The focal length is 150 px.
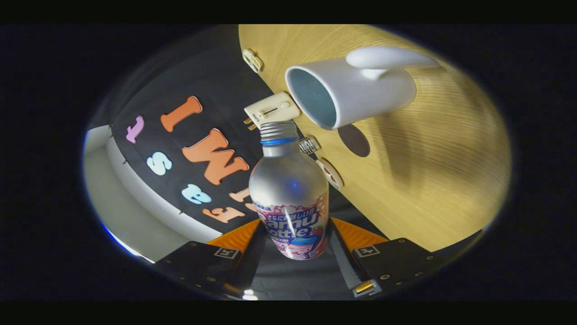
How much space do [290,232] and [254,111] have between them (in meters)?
0.439

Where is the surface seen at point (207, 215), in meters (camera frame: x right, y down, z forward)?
(-0.794, 0.499, 1.157)

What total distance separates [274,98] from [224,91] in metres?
0.452

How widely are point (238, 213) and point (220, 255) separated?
1.309 metres

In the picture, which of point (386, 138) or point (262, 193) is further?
point (386, 138)

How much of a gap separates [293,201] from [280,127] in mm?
60

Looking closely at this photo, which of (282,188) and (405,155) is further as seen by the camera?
(405,155)

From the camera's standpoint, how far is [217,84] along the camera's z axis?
0.615 meters

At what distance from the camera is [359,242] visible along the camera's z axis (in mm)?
91

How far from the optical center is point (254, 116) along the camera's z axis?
44.4 centimetres

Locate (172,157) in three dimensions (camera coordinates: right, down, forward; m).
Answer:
(-0.814, -0.089, 0.766)

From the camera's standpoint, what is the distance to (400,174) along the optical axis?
0.650ft

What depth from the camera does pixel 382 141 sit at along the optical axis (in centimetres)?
19.3

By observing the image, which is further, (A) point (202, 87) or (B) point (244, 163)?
(B) point (244, 163)

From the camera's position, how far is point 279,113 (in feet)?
1.496

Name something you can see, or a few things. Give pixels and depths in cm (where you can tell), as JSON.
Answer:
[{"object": "matte aluminium bottle", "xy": [289, 189], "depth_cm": 9.9}, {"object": "wood-grain tabletop", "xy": [451, 149]}, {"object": "white glazed ceramic mug", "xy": [361, 90]}]

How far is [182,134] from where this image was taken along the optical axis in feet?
2.334

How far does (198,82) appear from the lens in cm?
56.8
